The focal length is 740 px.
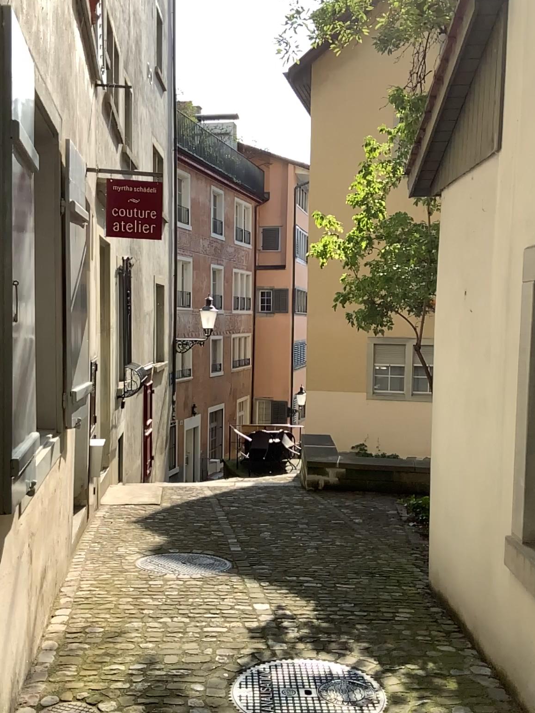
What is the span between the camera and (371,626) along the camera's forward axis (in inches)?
164

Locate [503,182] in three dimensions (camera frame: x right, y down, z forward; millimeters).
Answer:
(1130, -833, 3563)

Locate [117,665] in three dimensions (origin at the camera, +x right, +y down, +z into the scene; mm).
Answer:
(-720, 1483, 3526)

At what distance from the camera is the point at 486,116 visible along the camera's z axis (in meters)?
3.84

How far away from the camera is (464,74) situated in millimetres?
4287

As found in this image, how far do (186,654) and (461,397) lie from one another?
6.82ft

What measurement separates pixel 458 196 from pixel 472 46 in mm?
838

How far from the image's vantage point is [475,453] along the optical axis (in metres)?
3.95

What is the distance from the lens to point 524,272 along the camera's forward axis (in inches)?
126

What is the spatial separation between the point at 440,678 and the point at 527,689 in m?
0.49

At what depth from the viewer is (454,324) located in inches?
180

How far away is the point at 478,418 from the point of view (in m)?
3.91

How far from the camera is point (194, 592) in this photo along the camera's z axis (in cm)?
466

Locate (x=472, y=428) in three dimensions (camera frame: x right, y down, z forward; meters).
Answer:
(1.12, 0.40, 4.04)

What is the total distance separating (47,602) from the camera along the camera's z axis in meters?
4.16
